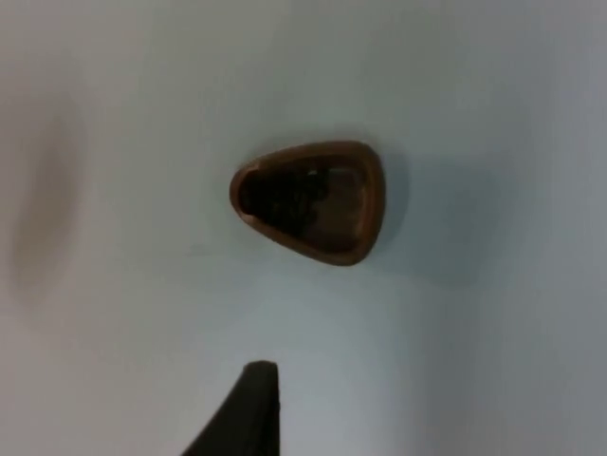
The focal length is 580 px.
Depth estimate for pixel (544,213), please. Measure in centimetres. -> 36.4 centimetres
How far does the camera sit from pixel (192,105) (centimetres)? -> 38.0 centimetres
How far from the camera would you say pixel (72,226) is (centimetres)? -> 38.4 centimetres
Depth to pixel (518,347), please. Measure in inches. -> 14.4 inches
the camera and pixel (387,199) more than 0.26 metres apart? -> Yes
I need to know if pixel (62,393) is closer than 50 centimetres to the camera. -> Yes
